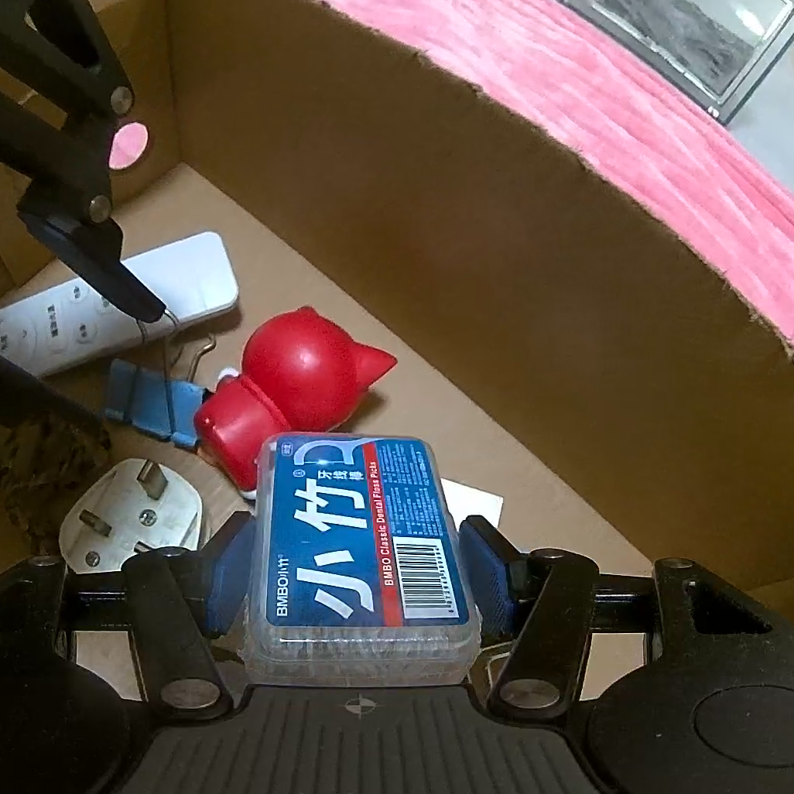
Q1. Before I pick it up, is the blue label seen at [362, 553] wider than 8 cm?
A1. No.

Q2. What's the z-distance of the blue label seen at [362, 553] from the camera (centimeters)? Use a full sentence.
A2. The blue label seen at [362, 553] sits 13.3 cm from the camera.

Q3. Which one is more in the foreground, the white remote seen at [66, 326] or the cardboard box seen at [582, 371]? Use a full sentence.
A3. Looking at the white remote seen at [66, 326] and the cardboard box seen at [582, 371], what sits nearer the lens is the cardboard box.

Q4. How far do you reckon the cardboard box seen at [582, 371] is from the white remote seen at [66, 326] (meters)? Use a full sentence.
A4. A string stretched from the cardboard box seen at [582, 371] to the white remote seen at [66, 326] would measure 0.194 m.

